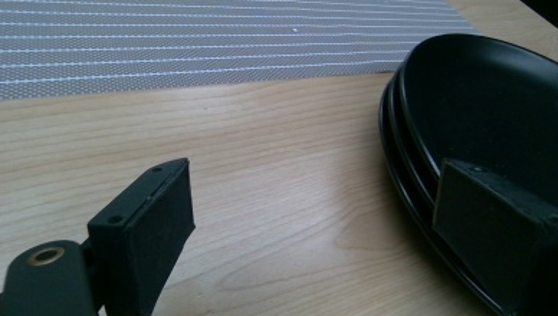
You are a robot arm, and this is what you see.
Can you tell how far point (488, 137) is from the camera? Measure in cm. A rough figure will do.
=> approximately 20cm
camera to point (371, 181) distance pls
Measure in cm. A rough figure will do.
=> approximately 19cm
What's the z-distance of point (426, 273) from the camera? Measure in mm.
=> approximately 160mm
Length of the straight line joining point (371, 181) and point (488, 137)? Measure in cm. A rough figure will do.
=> approximately 9cm
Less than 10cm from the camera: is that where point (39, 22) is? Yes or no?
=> no
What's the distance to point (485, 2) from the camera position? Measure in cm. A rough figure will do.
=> approximately 42cm
